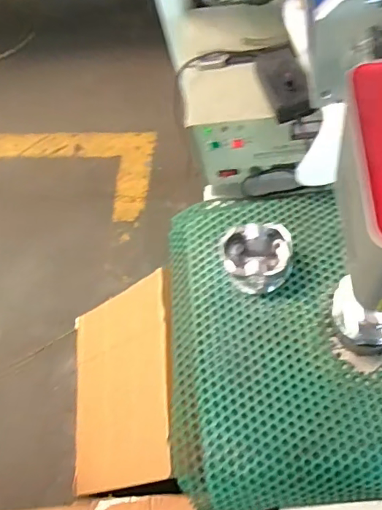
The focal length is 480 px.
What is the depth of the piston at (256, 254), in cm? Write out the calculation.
Endpoints: (219, 255), (292, 255)
Real span ≈ 9.4 cm
Apparent span = 292 - 219 = 73 px
Distance = focal length * real span / apparent span = 480 * 9.4 / 73 = 61.8 cm
